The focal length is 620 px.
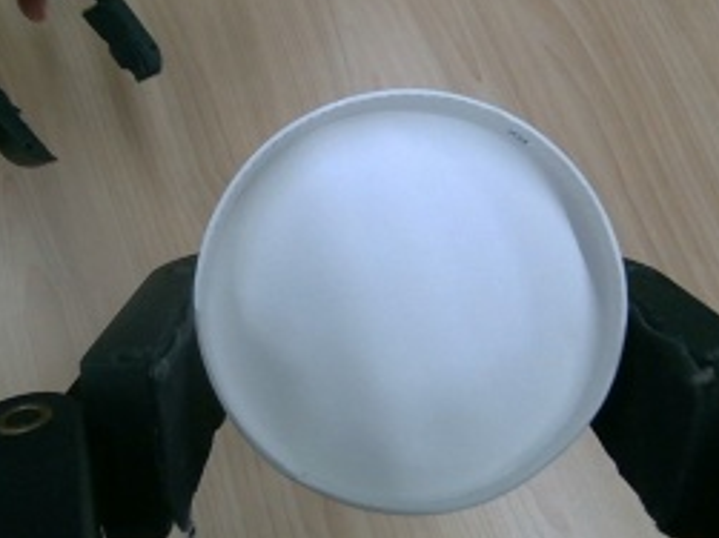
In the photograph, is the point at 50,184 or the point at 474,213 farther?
the point at 50,184

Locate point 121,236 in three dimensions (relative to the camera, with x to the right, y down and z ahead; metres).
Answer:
(-0.136, -0.019, 0.351)

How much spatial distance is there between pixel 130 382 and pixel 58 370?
0.995 feet

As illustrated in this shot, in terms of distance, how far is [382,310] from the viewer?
8.2cm

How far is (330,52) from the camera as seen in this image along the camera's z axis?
0.378 m

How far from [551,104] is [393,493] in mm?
340

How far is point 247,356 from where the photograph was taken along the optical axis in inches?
3.16

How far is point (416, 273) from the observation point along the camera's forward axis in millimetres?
83

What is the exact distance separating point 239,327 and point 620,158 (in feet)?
1.113

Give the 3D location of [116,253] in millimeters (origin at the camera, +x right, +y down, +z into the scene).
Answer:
(-138, -9, 349)

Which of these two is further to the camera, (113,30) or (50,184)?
(50,184)

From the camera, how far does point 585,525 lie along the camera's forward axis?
0.323 meters

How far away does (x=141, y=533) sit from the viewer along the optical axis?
7.3 cm

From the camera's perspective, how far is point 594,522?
0.323 metres

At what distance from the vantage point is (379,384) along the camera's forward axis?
80 millimetres

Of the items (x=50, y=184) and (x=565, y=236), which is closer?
(x=565, y=236)

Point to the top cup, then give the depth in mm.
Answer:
[408, 299], 82 mm

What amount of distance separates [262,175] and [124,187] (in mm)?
302
